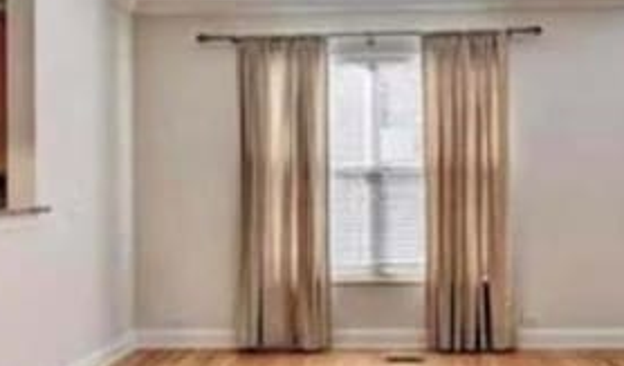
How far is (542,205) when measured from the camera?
6.38m

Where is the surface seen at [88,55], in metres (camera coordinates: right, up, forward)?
(-1.47, 0.85, 5.89)

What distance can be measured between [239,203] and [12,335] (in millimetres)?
2256

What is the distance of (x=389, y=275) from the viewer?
6.54 meters

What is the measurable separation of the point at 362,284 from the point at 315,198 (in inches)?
29.3

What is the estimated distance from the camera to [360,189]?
6.60m

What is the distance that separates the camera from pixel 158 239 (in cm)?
677

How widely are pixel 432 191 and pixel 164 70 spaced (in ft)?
7.33

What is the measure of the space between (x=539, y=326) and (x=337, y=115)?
2.18m

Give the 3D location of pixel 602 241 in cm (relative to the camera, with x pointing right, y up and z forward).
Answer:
(216, -43, 632)

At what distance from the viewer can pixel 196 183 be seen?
6.73m

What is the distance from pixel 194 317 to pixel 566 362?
278 centimetres

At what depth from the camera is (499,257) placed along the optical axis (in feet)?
20.6

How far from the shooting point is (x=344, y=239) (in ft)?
21.6

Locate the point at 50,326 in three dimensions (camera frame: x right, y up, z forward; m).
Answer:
(-1.51, -0.83, 5.22)

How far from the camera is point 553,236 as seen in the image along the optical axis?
20.9 ft

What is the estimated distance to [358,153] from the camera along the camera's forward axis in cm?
659

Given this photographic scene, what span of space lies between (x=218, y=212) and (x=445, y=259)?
1.75m
